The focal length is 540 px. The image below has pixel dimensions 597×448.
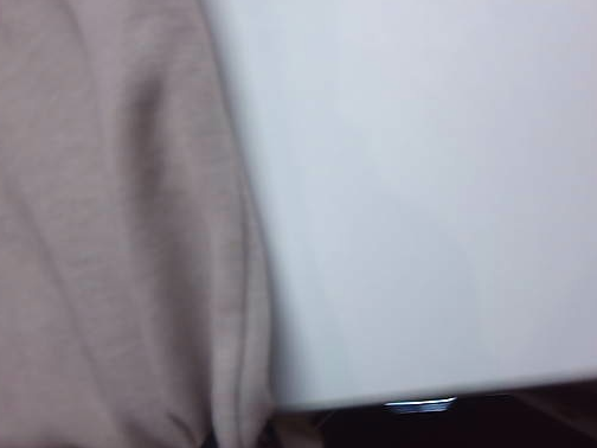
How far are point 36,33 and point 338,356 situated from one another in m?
0.098

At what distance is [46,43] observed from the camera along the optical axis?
0.121 meters

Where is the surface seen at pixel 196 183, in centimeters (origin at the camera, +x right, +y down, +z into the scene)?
(-2.0, -0.8, 10.4)

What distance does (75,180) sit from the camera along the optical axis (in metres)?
0.119

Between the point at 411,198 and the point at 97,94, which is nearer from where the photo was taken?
the point at 411,198

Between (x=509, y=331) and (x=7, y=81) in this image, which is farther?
(x=7, y=81)

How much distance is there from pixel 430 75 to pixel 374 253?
3.0cm

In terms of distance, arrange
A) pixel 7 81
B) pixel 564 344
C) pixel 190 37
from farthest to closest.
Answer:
pixel 7 81 > pixel 190 37 > pixel 564 344

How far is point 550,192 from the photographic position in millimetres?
76

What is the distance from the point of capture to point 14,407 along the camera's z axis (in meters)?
0.141

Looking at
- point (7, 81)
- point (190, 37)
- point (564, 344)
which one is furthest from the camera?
point (7, 81)

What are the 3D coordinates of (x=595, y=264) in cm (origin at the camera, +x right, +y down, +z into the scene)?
(4.0, 0.6, 7.4)

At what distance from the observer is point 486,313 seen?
0.269 ft

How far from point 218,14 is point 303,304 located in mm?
56

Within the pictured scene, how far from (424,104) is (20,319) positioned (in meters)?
0.113

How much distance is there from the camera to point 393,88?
0.086 m

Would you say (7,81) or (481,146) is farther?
(7,81)

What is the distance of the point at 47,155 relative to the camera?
12.4 centimetres

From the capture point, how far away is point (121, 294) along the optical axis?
0.115 metres

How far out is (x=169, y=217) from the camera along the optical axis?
10.7cm

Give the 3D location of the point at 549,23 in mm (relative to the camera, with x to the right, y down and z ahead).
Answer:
(34, -27, 74)

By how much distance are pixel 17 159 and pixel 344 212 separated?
0.086m
